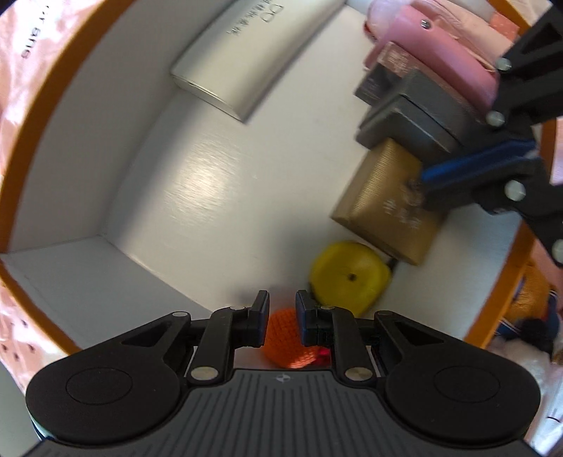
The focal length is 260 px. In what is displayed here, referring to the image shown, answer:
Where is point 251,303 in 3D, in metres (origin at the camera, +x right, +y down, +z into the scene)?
(-0.019, 0.043, 0.160)

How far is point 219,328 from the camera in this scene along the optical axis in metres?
0.087

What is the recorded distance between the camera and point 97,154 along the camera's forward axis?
0.116 metres

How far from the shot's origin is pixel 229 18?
117 millimetres

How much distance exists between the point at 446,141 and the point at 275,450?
0.129 meters

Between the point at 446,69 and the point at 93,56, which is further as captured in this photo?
the point at 446,69

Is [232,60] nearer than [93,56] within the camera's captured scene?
No

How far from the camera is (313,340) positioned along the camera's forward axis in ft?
0.344

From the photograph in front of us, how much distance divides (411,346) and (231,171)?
0.130 m

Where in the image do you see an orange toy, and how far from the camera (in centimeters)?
[287,338], 14.1 centimeters

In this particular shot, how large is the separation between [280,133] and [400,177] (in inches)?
2.95

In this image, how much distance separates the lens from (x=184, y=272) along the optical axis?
6.21 inches

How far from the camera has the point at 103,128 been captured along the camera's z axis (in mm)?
108

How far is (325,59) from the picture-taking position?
146 mm

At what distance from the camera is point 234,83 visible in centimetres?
12.5

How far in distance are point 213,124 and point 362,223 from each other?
105 mm

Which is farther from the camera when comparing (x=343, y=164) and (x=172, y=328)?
(x=343, y=164)

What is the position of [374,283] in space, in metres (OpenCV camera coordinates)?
(0.054, 0.029, 0.145)
